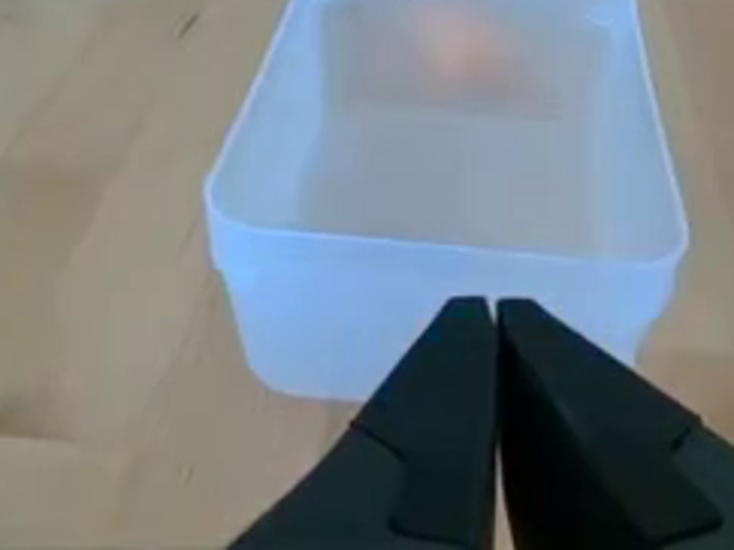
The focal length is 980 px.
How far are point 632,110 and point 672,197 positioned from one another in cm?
7.7

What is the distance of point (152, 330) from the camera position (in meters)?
0.314

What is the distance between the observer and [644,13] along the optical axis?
499mm

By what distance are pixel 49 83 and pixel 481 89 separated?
0.621 ft

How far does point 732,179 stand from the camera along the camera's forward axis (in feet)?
1.262

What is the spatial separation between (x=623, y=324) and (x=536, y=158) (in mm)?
151

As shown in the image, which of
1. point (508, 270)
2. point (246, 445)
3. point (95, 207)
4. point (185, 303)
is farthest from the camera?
point (95, 207)

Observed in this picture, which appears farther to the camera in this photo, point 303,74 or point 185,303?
point 303,74

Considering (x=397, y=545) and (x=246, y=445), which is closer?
(x=397, y=545)

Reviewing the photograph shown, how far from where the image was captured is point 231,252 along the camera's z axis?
0.255 meters

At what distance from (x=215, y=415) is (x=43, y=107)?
190 mm

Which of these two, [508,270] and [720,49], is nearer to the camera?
[508,270]

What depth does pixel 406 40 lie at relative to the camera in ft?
1.325

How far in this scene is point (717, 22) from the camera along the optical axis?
49.3cm

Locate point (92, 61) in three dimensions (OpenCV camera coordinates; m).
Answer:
(-0.125, -0.098, 0.442)

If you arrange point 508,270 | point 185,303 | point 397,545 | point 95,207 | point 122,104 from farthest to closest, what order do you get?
point 122,104, point 95,207, point 185,303, point 508,270, point 397,545

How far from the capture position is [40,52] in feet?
1.472

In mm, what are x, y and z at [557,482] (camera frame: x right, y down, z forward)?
(16, 17, 83)

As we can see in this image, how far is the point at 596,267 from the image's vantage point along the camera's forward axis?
0.242 meters

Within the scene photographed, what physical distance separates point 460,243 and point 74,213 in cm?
14.1

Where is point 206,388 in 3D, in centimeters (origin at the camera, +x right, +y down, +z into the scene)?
(-4.7, 3.3, 29.8)

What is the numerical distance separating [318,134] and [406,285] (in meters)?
0.155

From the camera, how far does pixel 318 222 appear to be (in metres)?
0.356
